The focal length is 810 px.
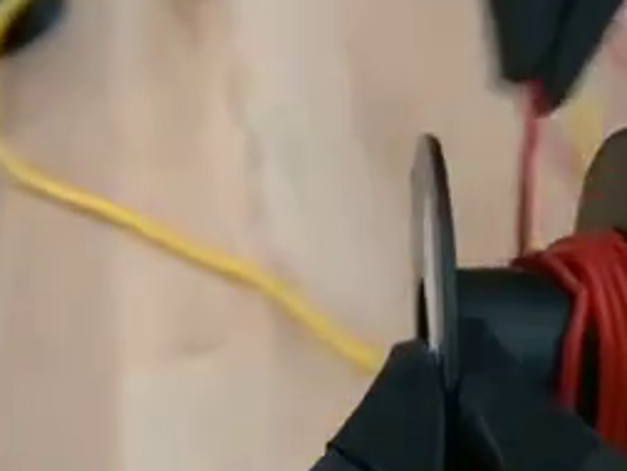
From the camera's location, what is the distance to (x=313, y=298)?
0.246 m

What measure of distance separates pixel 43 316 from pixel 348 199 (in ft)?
0.333

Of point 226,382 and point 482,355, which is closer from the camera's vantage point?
point 482,355

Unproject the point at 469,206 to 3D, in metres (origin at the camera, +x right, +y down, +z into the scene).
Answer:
(0.052, -0.009, 0.262)

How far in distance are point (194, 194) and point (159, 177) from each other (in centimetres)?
1.5

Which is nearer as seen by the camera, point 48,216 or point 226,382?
point 226,382

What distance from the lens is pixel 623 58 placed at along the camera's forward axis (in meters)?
0.297

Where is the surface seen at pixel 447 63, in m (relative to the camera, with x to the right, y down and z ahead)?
(0.051, -0.065, 0.300)

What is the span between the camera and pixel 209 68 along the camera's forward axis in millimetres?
306

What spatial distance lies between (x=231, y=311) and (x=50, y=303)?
56 mm

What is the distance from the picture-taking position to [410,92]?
0.293 meters

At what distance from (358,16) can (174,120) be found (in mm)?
86

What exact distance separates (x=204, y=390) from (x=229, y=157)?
0.087m

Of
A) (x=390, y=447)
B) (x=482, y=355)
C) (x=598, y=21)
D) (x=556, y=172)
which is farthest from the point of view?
(x=556, y=172)

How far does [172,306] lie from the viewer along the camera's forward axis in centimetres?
24.7

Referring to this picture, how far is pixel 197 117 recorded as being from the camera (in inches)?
11.47

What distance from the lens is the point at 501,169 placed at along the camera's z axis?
27.0cm

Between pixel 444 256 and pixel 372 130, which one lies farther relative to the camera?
pixel 372 130

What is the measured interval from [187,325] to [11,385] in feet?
0.170

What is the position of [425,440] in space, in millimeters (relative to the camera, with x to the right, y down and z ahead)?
(10, 19, 72)

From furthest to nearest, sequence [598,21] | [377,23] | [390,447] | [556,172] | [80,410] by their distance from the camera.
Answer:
1. [377,23]
2. [556,172]
3. [80,410]
4. [598,21]
5. [390,447]

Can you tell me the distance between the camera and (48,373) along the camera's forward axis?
0.778ft

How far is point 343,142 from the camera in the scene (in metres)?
0.281
